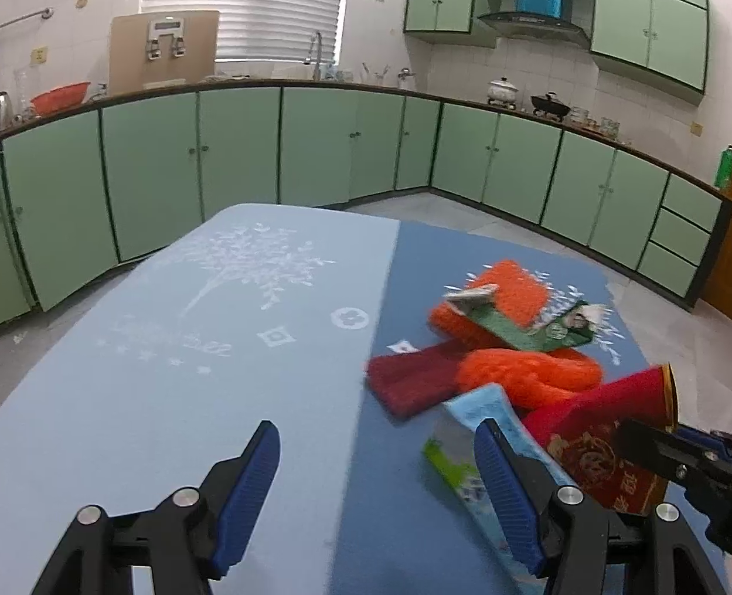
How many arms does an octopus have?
Eight arms
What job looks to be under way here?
Probably picking up or sorting items
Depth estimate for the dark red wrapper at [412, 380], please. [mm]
235 millimeters
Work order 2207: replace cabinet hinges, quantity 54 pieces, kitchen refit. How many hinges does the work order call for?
54 pieces
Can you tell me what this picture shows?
It shows a kitchen with a blue-covered table holding a small pile of colourful items, with black gripper fingers in the foreground.
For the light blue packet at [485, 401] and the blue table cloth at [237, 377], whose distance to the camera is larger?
the blue table cloth
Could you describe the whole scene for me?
A table with a two-tone blue cover and white patterns stands in a tiled kitchen, with a cluster of red, orange, green and light blue items on its right side. Pale green cabinets line the walls behind it, with a counter, a faucet and pots above. Black gripper parts with blue pads reach in from the bottom and right edges.
